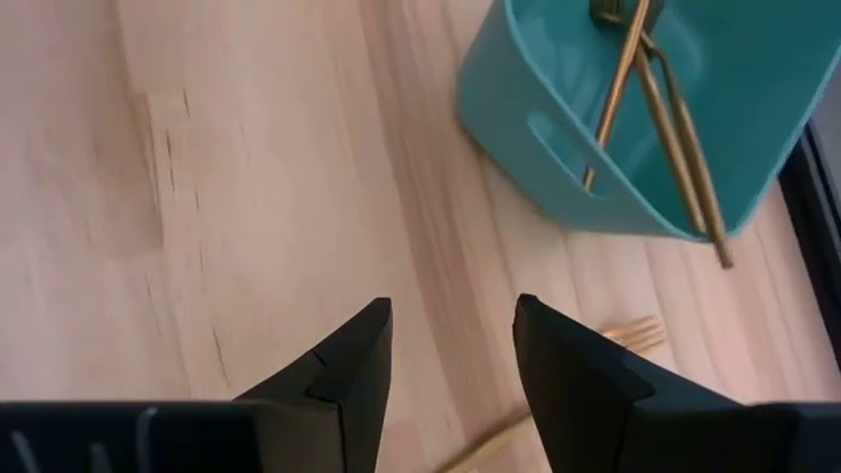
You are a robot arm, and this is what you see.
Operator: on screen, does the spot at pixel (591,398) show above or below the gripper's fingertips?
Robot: Below.
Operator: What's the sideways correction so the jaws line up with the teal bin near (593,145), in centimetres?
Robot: Right by 5.5 centimetres.
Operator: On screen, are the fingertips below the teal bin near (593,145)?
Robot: Yes.
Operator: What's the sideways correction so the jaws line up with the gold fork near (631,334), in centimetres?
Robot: Right by 11.4 centimetres.
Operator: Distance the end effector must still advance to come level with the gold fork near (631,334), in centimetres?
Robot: 11.6 centimetres.
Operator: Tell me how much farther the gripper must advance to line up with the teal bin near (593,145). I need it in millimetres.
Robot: 66 millimetres.
